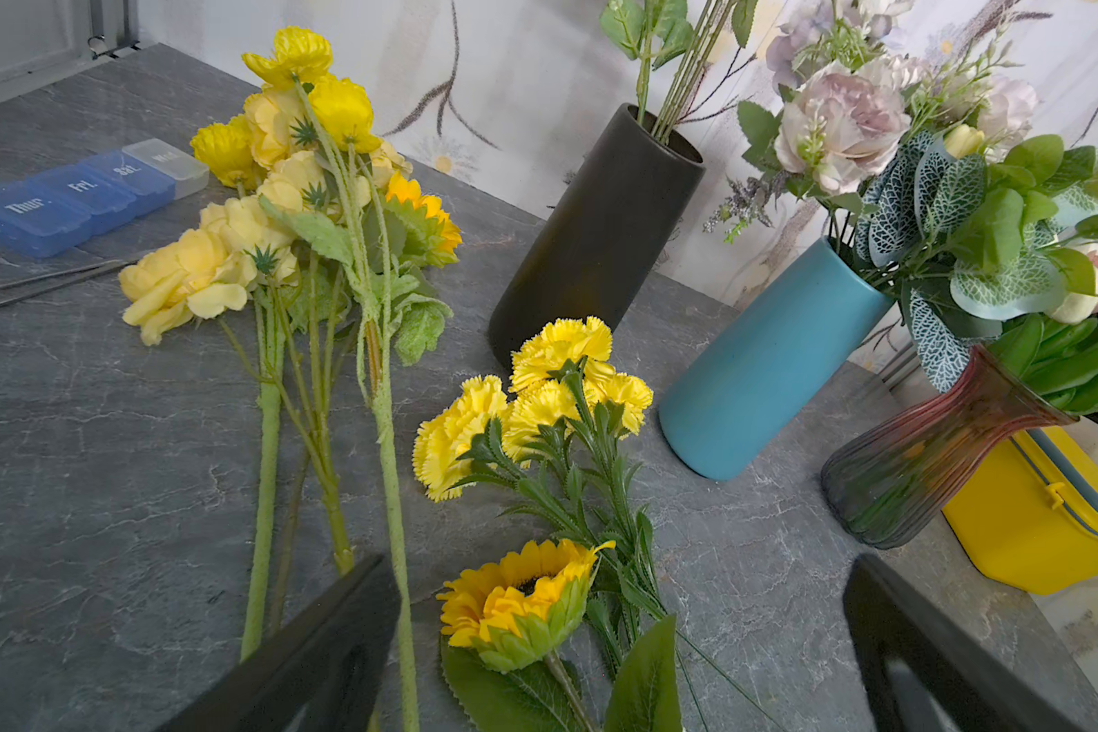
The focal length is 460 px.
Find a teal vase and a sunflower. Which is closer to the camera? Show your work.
Teal vase: pixel (772, 360), depth ≈ 35.6 cm
Sunflower: pixel (514, 605), depth ≈ 21.1 cm
Compare the depths: 21.1 < 35.6
Closer to the camera: sunflower
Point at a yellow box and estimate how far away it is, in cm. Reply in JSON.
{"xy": [1048, 524], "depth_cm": 52.6}
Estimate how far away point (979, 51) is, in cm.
58.8
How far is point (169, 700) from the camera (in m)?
0.17
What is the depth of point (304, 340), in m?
0.30
